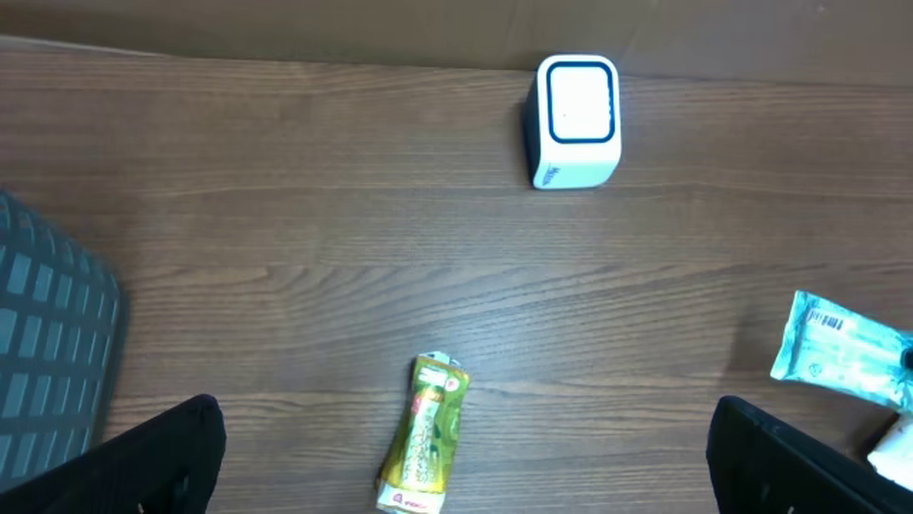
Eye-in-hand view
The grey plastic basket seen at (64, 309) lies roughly 37.0 cm from the fingertips.
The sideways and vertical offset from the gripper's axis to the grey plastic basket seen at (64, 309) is 28.5 cm to the left and 10.7 cm down.
